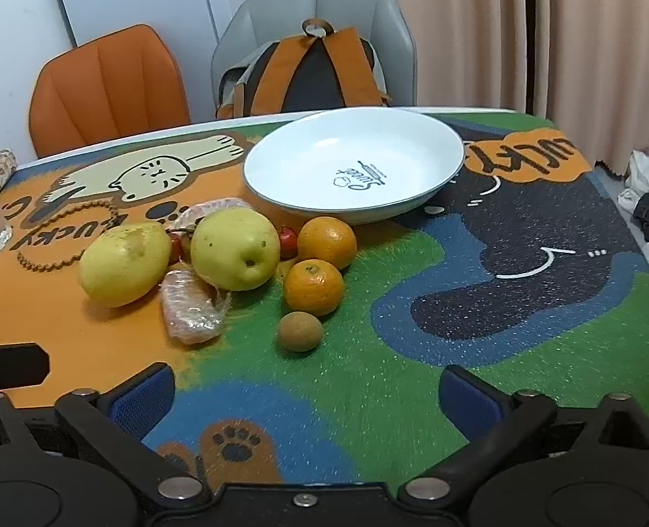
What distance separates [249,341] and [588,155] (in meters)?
1.88

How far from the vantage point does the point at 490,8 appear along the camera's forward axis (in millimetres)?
1251

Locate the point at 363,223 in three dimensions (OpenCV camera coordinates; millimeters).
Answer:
(34, -34, 360)

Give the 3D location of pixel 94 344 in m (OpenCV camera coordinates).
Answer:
(-0.182, 0.065, 0.294)

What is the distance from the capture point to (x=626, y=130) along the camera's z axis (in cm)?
145.9

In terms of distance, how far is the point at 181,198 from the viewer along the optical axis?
44.3cm

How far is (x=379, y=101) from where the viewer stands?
748 mm

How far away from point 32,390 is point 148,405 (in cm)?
24.6

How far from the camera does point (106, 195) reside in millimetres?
487

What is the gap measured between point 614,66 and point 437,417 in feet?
5.85

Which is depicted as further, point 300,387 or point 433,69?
point 433,69

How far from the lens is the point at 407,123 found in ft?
1.41

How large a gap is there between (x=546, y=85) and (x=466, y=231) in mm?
1470

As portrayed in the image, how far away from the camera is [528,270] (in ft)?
0.95

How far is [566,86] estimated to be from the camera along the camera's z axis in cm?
137.7

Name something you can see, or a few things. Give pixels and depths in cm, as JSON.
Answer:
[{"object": "white plate", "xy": [288, 175], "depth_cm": 41.1}]

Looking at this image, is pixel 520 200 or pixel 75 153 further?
pixel 75 153

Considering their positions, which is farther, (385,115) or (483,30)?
(483,30)
